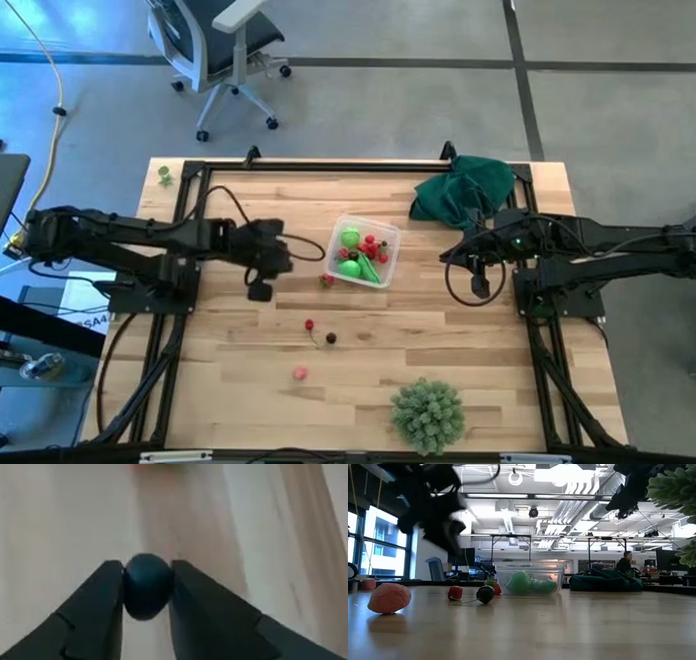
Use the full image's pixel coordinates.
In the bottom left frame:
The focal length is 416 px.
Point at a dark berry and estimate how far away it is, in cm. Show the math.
Location: (147, 584)
Edge pixels: (148, 554), (148, 619)
Span in pixels = 619 - 554 = 65 px
Physical span ≈ 1.5 cm
Depth = focal length * physical span / span in pixels = 416 * 1.5 / 65 = 9.6 cm
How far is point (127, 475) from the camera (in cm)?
20.5
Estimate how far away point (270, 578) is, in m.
0.181
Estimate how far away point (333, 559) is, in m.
0.179
